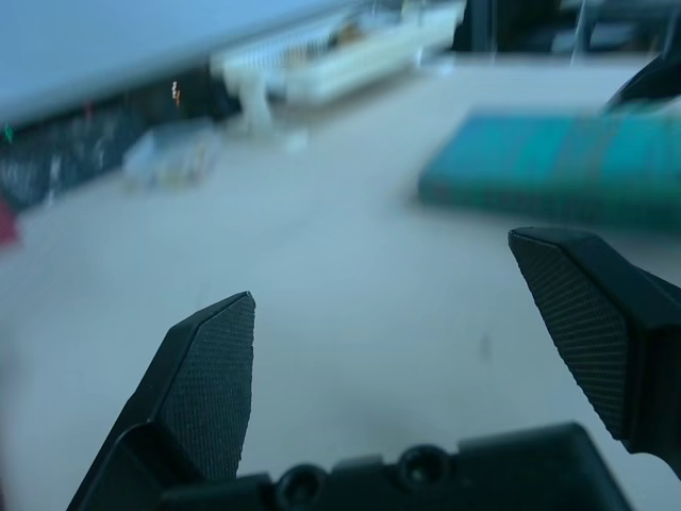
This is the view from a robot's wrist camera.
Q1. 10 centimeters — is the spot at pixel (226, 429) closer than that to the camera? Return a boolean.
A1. true

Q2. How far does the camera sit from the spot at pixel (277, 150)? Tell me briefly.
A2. About 48.7 centimeters from the camera.

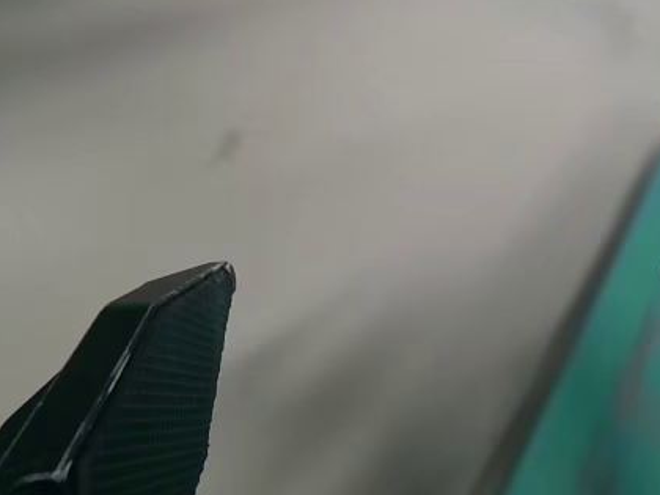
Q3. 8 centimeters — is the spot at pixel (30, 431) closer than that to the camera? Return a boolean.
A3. true

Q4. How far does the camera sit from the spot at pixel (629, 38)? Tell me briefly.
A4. About 30.0 centimeters from the camera.

